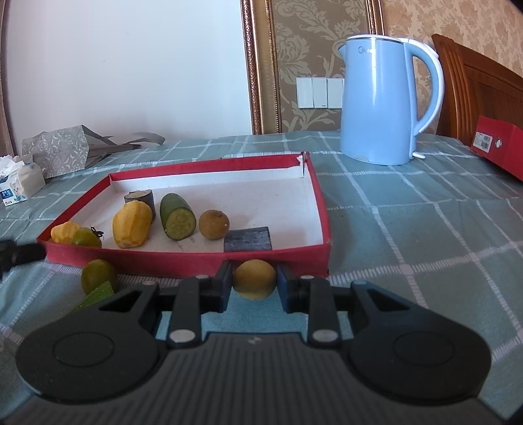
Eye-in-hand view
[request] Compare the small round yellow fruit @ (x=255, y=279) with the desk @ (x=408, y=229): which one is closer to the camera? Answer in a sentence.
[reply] Between the small round yellow fruit @ (x=255, y=279) and the desk @ (x=408, y=229), the one that comes first in depth is the small round yellow fruit.
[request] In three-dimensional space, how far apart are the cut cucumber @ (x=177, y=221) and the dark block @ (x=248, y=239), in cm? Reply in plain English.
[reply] Straight-line distance, the cut cucumber @ (x=177, y=221) to the dark block @ (x=248, y=239): 8.9 centimeters.
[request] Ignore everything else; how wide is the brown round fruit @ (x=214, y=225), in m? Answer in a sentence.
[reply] The estimated width of the brown round fruit @ (x=214, y=225) is 0.031 meters.
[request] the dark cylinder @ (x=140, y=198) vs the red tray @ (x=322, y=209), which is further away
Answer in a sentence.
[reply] As for the dark cylinder @ (x=140, y=198) and the red tray @ (x=322, y=209), the farther away is the dark cylinder.
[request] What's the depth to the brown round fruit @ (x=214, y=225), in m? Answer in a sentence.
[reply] The brown round fruit @ (x=214, y=225) has a depth from the camera of 0.230 meters.
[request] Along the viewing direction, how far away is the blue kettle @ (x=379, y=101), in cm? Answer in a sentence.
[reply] The blue kettle @ (x=379, y=101) lies at roughly 35.3 centimeters from the camera.
